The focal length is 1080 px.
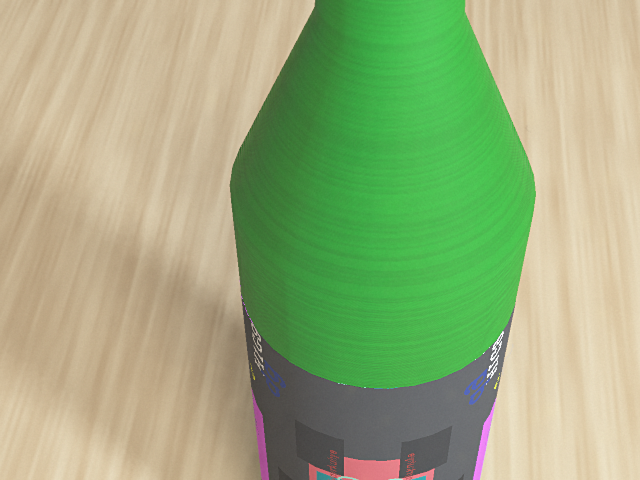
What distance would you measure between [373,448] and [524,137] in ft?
0.95

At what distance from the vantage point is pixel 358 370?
0.27 meters

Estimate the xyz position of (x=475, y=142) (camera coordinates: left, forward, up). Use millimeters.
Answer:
(-34, 235, 21)

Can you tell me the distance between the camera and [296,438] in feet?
1.00

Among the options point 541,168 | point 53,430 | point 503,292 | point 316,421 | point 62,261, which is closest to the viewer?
point 503,292

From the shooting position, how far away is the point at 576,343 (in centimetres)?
46.1

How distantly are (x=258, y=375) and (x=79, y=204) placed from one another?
24.4cm

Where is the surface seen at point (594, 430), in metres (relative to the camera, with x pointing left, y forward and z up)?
(-0.111, 0.433, -0.077)

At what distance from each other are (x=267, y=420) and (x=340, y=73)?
128 millimetres

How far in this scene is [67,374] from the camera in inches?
17.89

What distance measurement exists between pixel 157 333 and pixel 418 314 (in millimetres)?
240

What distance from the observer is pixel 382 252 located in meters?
0.24

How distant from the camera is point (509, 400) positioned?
44.3 centimetres

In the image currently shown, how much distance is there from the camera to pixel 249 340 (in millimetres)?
297

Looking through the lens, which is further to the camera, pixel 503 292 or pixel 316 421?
pixel 316 421

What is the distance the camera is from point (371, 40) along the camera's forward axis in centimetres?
21.6

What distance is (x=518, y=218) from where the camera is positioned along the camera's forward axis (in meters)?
0.25

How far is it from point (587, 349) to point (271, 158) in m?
0.26

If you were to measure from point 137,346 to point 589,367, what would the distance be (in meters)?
0.19

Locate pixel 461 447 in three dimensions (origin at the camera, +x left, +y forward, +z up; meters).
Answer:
(-0.041, 0.309, -0.060)

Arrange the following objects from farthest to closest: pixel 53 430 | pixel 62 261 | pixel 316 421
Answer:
1. pixel 62 261
2. pixel 53 430
3. pixel 316 421

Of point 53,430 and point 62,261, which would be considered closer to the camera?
point 53,430

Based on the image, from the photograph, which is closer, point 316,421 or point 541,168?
point 316,421
